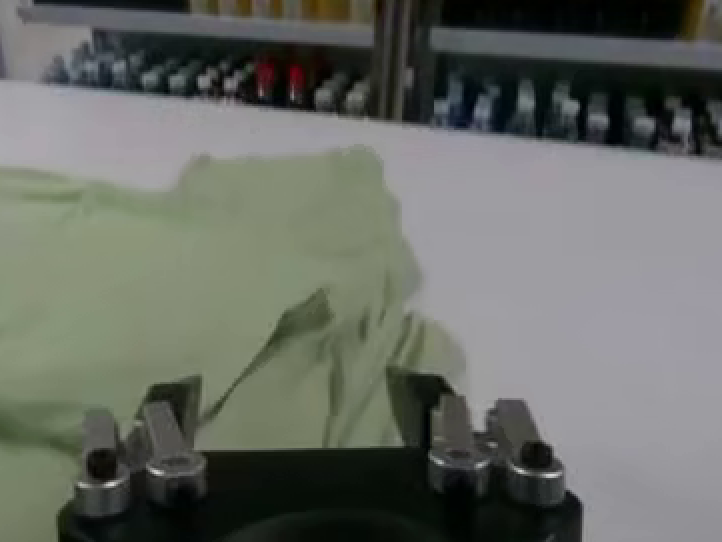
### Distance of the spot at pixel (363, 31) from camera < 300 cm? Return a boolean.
true

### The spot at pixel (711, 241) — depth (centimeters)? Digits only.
51.2

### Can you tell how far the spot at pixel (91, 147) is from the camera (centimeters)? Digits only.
61.7

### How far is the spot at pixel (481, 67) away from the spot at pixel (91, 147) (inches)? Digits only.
43.4

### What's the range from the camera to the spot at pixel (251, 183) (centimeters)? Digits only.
55.7

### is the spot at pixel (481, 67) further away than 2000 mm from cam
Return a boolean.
false

